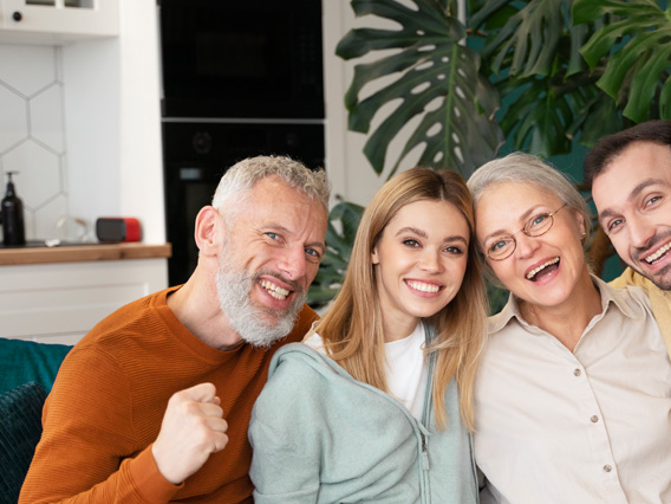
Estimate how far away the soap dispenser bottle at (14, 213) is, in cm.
391.0
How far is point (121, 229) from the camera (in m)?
3.979
